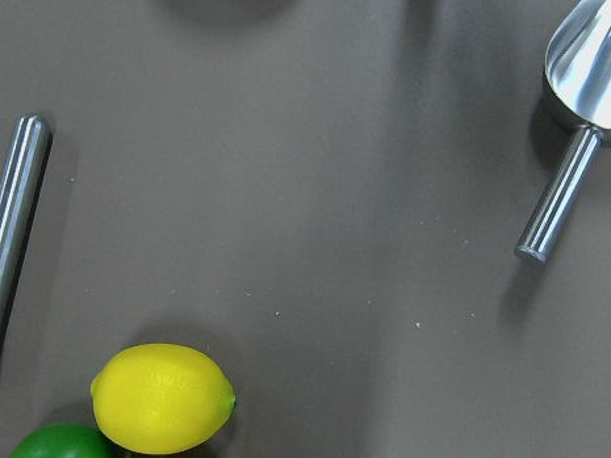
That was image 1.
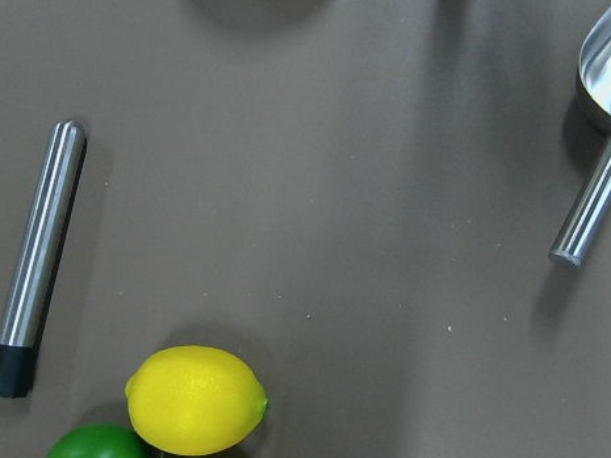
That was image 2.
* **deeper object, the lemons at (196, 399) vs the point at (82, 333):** The point at (82, 333)
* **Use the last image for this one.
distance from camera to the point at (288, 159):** 45 cm
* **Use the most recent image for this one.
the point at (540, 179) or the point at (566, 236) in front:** The point at (566, 236)
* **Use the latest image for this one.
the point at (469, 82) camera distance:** 44 cm
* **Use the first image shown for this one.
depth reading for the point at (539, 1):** 44 cm
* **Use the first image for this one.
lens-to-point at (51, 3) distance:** 50 cm
